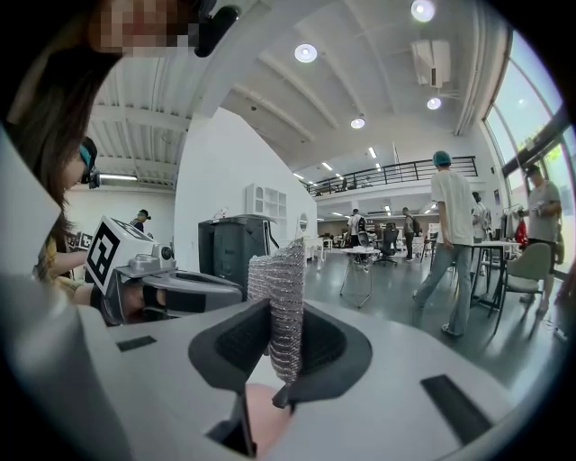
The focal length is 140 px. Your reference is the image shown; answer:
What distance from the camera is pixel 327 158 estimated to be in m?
5.918

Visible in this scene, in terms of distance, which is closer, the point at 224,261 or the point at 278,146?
the point at 224,261

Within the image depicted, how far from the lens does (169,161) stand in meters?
2.295

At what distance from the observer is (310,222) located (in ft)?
13.828

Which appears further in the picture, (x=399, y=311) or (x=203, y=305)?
(x=399, y=311)

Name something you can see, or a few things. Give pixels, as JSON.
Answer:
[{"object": "scrubber", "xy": [281, 301]}, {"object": "plate", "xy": [266, 419]}]

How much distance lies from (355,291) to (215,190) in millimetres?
2736

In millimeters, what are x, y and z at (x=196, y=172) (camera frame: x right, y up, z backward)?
(-975, 657, -1260)

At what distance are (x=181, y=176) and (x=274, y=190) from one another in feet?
6.558

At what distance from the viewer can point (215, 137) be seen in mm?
1985

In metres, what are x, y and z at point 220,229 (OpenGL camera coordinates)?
(-0.647, 0.031, -1.282)

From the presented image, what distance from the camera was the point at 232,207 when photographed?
2357mm

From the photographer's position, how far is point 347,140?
5086 mm

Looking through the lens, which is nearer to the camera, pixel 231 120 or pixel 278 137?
pixel 231 120

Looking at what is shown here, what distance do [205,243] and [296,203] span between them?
2752 millimetres

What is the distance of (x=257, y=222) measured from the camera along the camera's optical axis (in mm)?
1304

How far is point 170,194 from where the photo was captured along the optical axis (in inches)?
131.77

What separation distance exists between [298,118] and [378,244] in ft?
19.308
